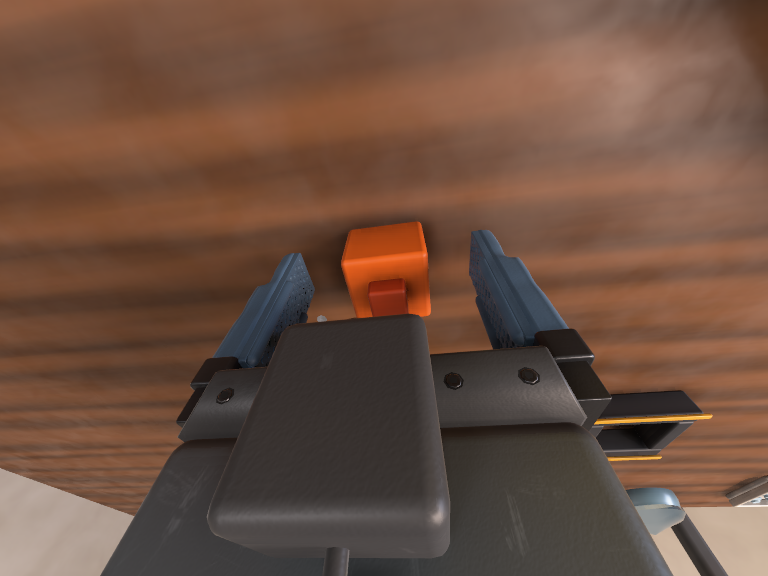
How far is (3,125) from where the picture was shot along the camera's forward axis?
13.9 cm

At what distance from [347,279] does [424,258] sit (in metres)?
0.043

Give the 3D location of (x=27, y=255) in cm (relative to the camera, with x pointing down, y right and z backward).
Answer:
(-2.3, -24.9, -18.8)

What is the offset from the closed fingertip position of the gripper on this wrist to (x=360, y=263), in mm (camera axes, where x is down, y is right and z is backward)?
(2, -14, 18)

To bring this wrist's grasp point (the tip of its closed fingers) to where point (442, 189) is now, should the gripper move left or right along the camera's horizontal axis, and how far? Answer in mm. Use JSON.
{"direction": "right", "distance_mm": 32}

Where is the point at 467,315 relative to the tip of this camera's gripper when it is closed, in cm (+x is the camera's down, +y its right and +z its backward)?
(3.7, 6.6, -5.8)

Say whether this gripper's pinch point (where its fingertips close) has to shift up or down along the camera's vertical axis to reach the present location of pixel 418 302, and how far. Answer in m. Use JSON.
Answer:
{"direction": "down", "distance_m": 0.023}

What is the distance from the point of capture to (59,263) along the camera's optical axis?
0.630 ft

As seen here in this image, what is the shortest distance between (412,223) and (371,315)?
0.061 m

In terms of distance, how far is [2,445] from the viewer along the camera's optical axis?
399mm

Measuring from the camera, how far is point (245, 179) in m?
0.153

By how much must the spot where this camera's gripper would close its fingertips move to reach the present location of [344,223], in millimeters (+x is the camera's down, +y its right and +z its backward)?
(-26, -26, -11)

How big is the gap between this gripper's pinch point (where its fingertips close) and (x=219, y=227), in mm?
110

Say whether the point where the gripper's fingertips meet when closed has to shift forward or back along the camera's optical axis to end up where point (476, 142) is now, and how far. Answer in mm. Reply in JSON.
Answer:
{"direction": "back", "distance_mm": 18}

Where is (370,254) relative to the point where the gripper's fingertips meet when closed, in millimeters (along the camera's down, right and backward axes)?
(-3, -8, 16)

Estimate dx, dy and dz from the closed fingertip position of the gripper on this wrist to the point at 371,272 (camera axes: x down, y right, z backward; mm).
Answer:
(7, -8, 15)

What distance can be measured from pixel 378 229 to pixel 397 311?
53mm

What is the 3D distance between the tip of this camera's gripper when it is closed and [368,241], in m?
0.016

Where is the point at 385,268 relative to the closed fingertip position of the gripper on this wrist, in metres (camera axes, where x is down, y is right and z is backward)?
(0.005, -0.001, 0.017)

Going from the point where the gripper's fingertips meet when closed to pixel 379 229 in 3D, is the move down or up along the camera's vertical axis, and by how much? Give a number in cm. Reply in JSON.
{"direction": "up", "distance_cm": 2.1}
